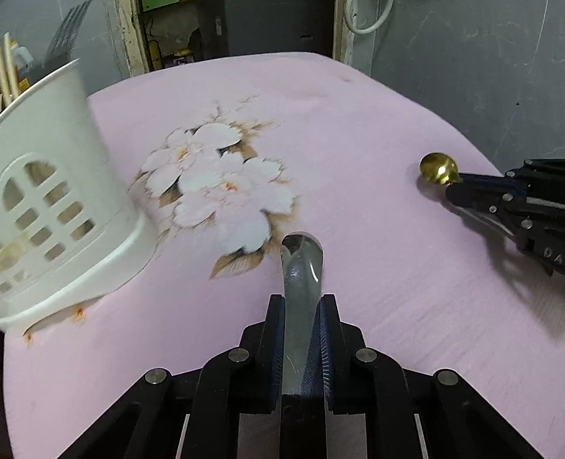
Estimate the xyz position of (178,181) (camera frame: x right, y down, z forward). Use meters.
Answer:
(-0.084, -0.039, 0.204)

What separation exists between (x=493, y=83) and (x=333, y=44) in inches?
24.15

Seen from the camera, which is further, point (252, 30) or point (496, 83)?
point (252, 30)

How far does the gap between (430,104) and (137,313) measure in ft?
3.065

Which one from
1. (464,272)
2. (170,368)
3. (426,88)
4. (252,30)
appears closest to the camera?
(170,368)

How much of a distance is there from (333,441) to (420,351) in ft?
0.208

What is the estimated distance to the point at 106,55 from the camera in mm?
524

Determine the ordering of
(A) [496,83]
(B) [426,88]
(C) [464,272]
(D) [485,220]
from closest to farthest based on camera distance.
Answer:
(C) [464,272], (D) [485,220], (A) [496,83], (B) [426,88]

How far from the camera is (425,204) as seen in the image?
0.181 meters

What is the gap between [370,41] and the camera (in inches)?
31.51

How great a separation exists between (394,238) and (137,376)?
6.90 inches

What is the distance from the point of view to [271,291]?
0.476ft

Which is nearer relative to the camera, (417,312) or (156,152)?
(417,312)

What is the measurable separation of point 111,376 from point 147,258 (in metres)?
0.078

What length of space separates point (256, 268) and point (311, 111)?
0.193 m

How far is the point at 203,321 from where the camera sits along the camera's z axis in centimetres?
13.5

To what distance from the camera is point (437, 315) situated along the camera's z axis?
12.9cm

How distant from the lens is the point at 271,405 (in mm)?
66

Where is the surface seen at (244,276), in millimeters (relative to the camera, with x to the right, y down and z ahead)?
(-22, 26, 151)

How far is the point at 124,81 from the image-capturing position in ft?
1.242

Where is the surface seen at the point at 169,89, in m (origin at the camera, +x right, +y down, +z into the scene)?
(-0.166, -0.201, 0.327)

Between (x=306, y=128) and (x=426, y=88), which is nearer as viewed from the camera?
(x=306, y=128)

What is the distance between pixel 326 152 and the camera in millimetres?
223
